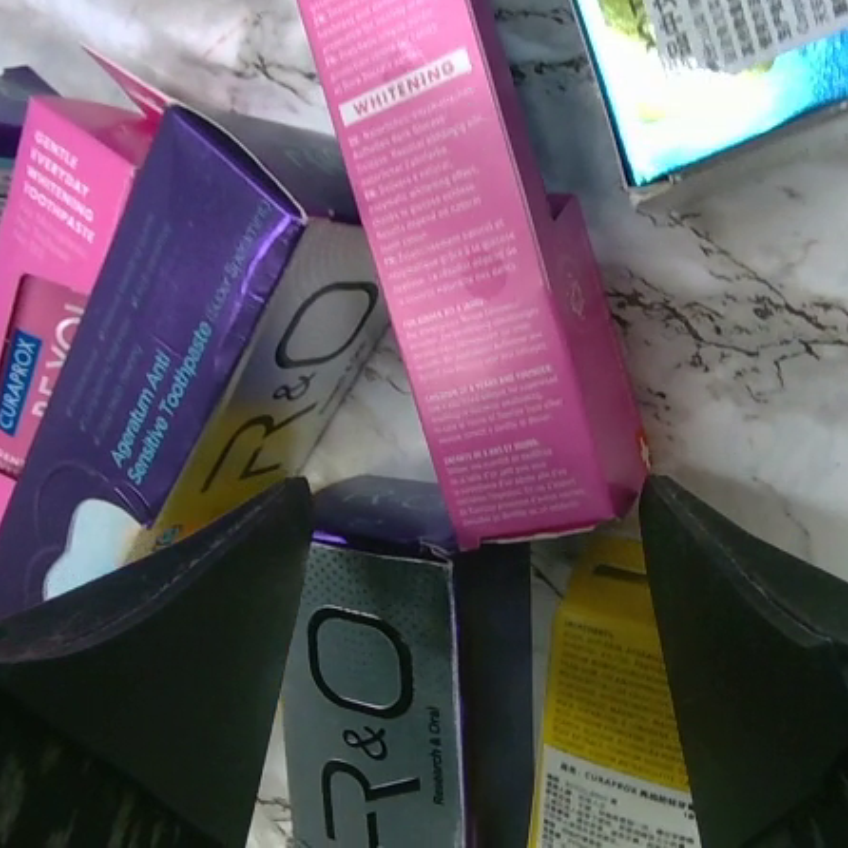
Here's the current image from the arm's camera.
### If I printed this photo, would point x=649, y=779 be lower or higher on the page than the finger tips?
lower

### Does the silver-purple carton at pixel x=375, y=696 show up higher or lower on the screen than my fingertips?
lower

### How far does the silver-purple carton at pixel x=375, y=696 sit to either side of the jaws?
left: 0.021 meters

